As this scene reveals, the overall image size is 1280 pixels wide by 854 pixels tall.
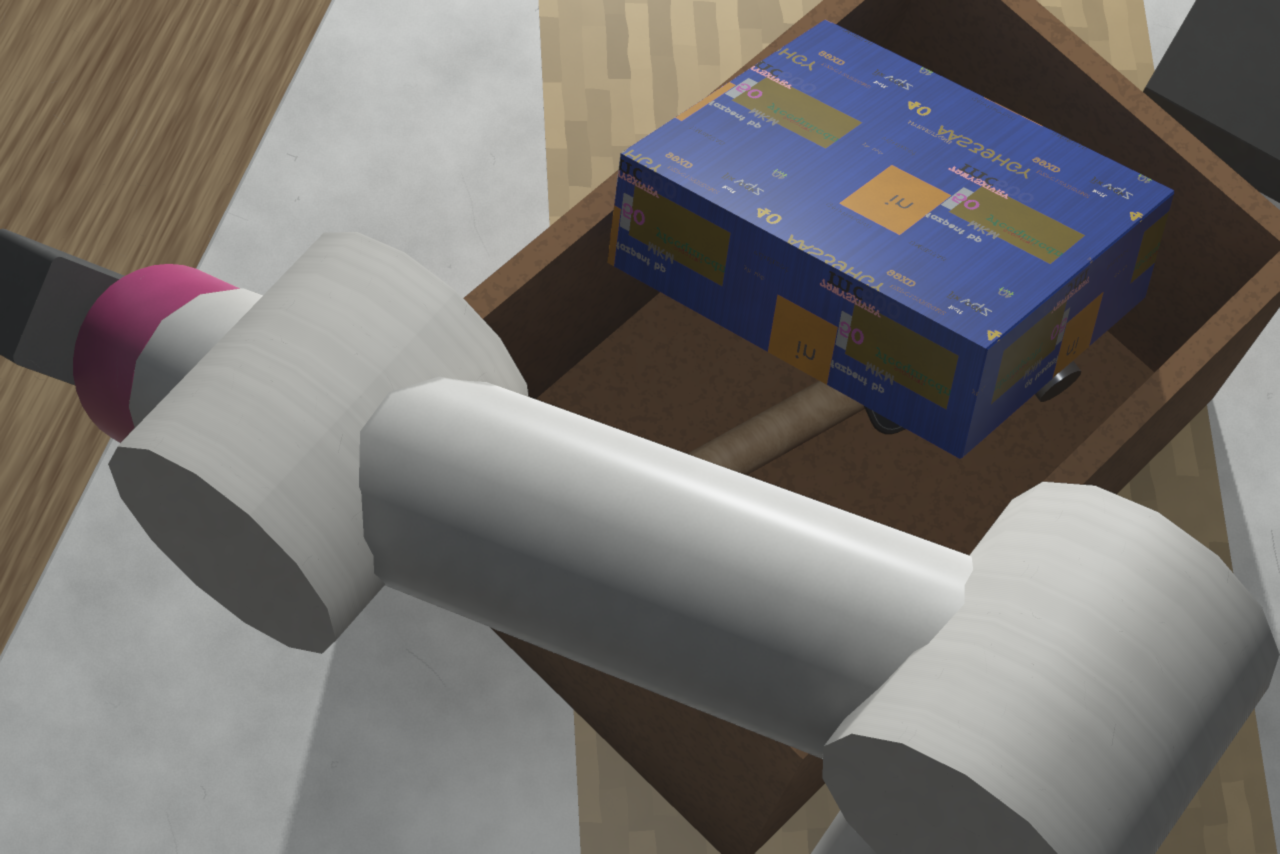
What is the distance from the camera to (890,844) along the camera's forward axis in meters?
0.815

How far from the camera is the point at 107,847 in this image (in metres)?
1.335

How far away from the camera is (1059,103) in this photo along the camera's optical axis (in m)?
1.426

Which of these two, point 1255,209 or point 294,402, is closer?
point 294,402

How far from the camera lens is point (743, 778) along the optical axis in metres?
1.286

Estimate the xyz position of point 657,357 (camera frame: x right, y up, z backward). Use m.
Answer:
(0.009, 0.037, -1.483)

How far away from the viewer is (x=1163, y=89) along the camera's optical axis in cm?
156.1

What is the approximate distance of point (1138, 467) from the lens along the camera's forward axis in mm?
1470

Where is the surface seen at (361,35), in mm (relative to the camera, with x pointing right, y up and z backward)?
(-153, 215, -1546)

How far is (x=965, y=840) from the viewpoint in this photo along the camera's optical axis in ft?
2.556

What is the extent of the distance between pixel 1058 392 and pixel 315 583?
0.732 m

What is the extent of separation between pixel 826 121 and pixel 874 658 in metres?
0.566

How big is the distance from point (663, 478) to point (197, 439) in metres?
0.141

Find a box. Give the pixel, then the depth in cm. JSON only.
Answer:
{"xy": [888, 232], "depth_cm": 125.4}

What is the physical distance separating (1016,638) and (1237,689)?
0.069m

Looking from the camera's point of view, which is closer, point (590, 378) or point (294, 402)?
point (294, 402)

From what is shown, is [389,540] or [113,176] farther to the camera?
[113,176]

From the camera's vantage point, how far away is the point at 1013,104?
1455 millimetres
